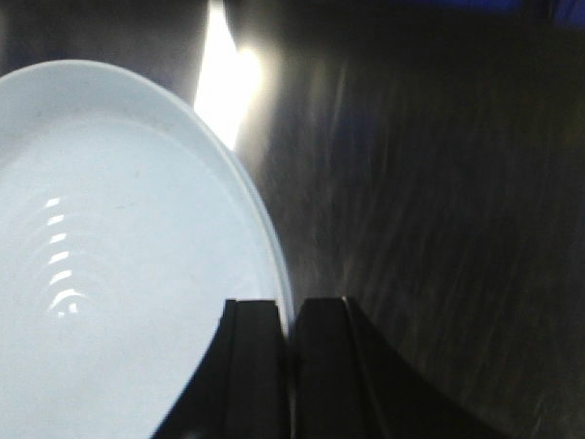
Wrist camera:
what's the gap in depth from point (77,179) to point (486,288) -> Roughly 7.4cm.
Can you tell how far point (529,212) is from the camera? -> 25.9cm or so.
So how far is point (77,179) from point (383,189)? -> Around 16.7cm, point to point.
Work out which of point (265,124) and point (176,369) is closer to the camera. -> Point (176,369) sits closer.
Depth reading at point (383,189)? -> 27.7cm.
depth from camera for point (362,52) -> The depth is 31.4cm.
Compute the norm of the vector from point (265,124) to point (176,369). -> About 18.7cm apart.
